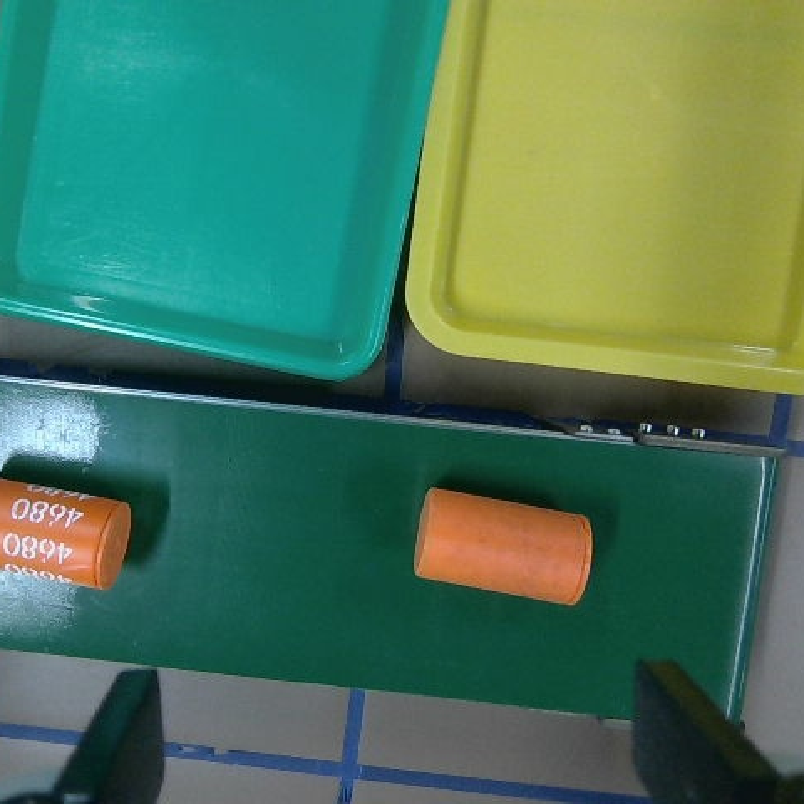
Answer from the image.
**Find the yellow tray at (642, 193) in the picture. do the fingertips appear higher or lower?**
Lower.

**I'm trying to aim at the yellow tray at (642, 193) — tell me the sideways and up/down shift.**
Right: 16.8 cm and up: 14.7 cm.

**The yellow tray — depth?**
45.9 cm.

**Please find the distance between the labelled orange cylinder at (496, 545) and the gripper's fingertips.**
24.6 cm.

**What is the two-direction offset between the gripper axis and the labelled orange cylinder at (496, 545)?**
Right: 6.9 cm and down: 4.1 cm.

